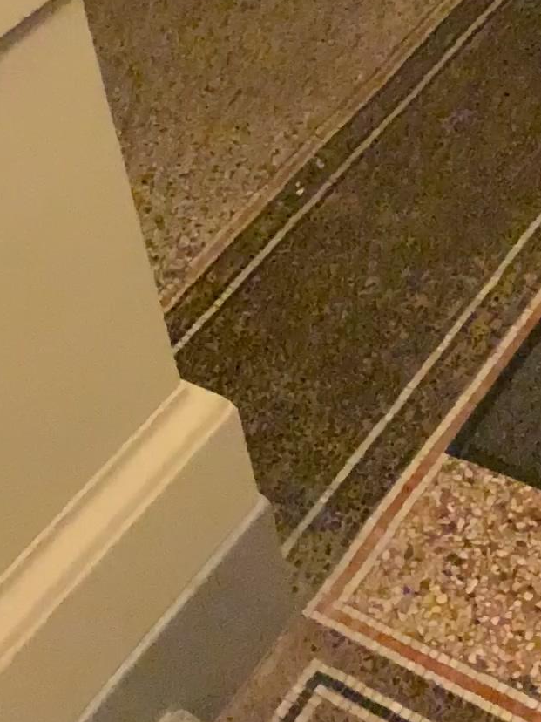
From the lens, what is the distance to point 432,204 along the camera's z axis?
115 inches

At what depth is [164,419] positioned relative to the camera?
6.05 feet

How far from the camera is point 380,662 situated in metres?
2.16

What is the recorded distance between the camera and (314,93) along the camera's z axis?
3.29 meters

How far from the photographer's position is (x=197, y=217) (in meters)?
3.00

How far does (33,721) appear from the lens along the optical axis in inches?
70.0

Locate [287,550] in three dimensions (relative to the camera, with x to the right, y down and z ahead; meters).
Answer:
(0.03, 0.31, 2.29)

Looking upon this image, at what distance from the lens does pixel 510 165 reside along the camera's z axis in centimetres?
299

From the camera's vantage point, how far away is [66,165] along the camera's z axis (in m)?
1.54

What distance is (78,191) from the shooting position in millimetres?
1573
